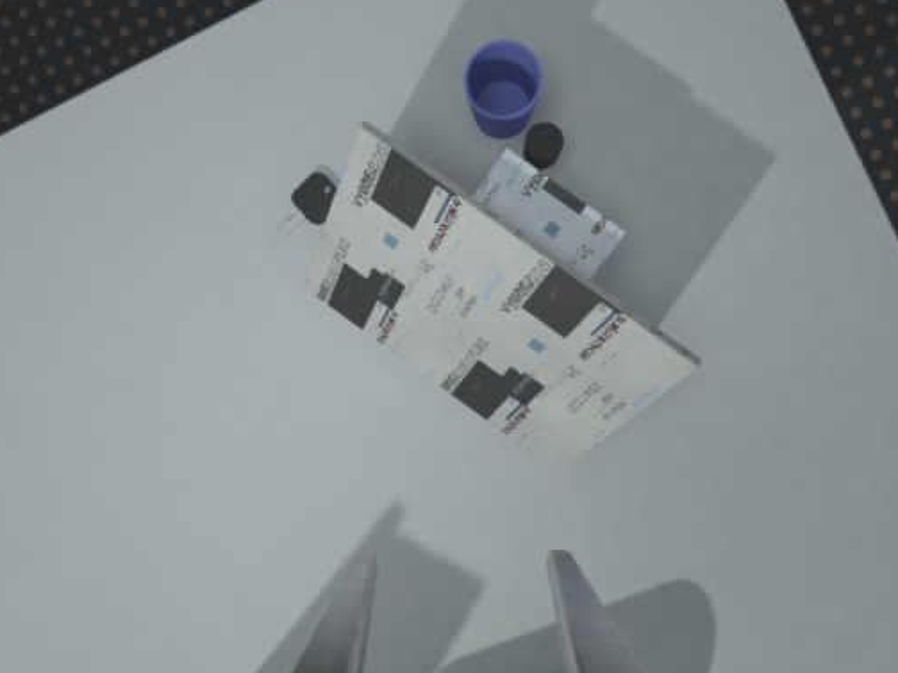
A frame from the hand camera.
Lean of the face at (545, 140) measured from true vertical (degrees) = 90
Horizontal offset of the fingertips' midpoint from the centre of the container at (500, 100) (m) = 0.142
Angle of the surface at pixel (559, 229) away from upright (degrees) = 90
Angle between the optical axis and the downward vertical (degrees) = 7
